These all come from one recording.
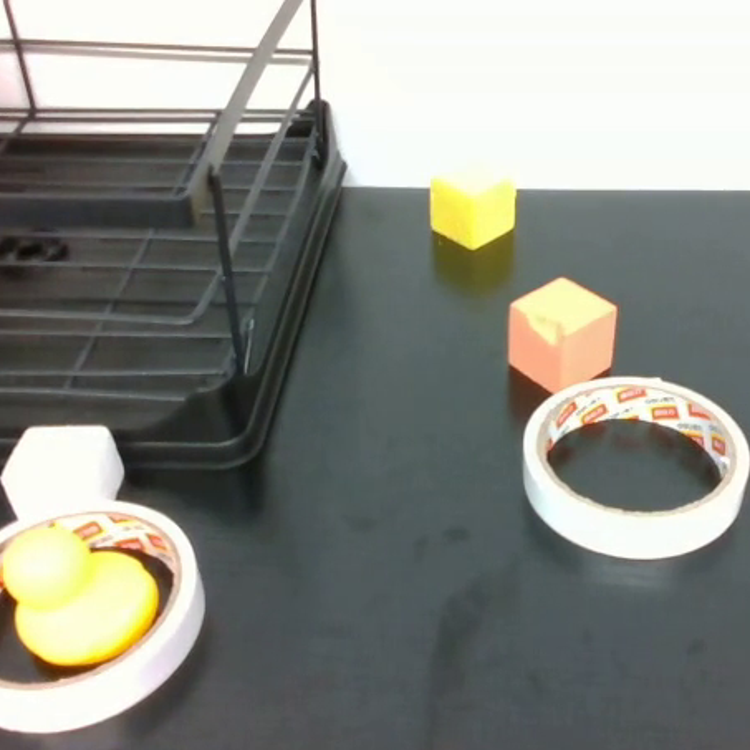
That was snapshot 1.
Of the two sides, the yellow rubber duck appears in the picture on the left.
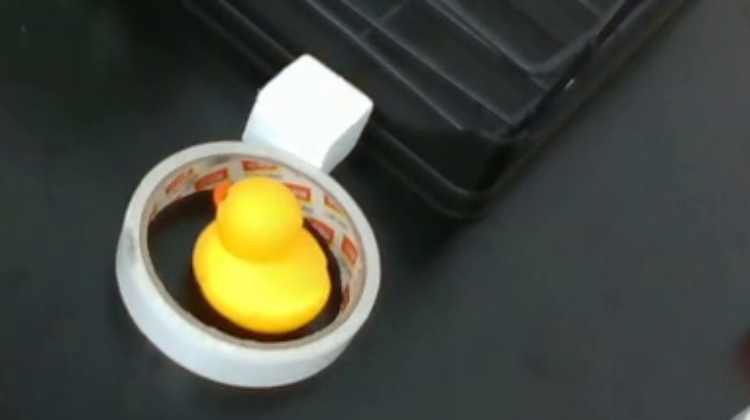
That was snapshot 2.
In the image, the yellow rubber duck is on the left.
